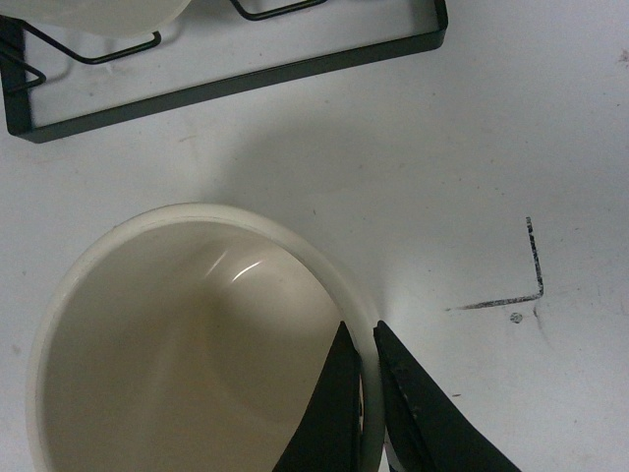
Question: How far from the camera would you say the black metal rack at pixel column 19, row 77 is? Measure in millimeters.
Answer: Estimated at 202 mm.

